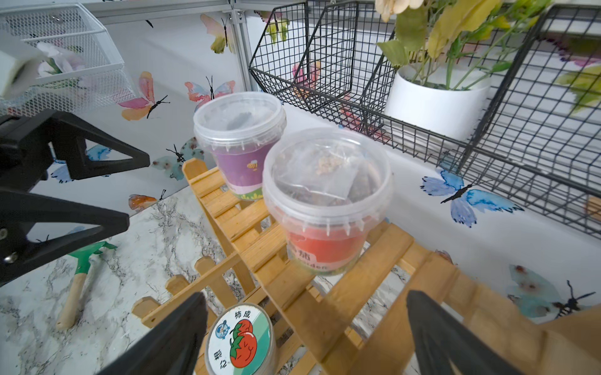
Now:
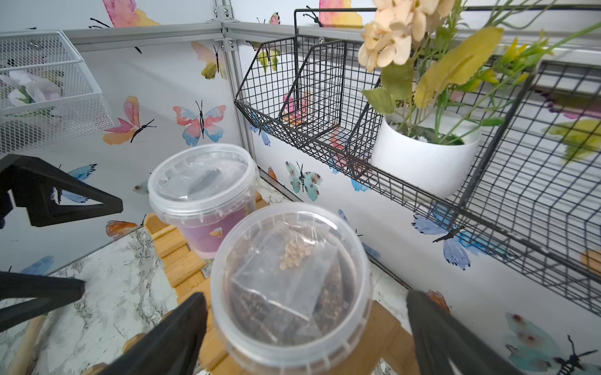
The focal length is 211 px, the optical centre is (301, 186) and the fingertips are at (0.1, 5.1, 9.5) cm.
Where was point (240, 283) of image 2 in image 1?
[285, 181]
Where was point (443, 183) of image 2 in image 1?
[455, 128]
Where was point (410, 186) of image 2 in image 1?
[422, 130]
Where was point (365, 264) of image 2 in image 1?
[387, 167]
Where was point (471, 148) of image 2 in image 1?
[482, 93]
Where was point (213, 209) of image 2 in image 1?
[251, 138]
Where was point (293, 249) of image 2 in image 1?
[326, 161]
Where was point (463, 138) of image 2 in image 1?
[473, 86]
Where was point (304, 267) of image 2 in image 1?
[337, 172]
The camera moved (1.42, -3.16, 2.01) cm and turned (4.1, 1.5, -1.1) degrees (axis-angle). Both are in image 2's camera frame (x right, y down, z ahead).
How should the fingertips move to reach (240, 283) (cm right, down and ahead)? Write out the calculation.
Same point in image 1: (285, 181)
Lens distortion: small
Corrected for the turn = (285, 181) rotated by (-4.1, -1.5, 1.1) degrees = (279, 196)
Disparity in y = 196 − 283 = -87 px
Pixels from centre = 196 − 186 = 10 px
Depth = (focal length × move down − pixels from centre × move ahead) ÷ disparity = (211 × (-3.16) − 10 × 2.01) ÷ (-87) = (-666.76 − 20.1) ÷ (-87) = -686.86 ÷ (-87) = 7.9 cm
Right of the camera ≈ -2.3 cm
Down from the camera ≈ 3.4 cm
Offset = (right, down, depth) − fingertips = (-2.3, 3.4, 7.9) − (0.1, 5.1, 9.5) = (-2.4, -1.7, -1.6) cm
Is that point where the fingertips would close? no
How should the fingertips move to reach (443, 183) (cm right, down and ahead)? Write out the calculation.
Same point in image 1: (455, 128)
Lens distortion: small, but non-square pixels can throw off triangulation
Estimated depth ≈ 19.2 cm
Right of the camera = (x − centre x) × depth ÷ focal length = (443 − 301) × 19.2 ÷ 211 = 12.9 cm
Down from the camera = (y − centre y) × depth ÷ focal length = (183 − 186) × 19.2 ÷ 211 = -0.3 cm
Offset = (right, down, depth) − fingertips = (12.9, -0.3, 19.2) − (0.1, 5.1, 9.5) = (12.8, -5.4, 9.7) cm
Is that point where the fingertips would close? no
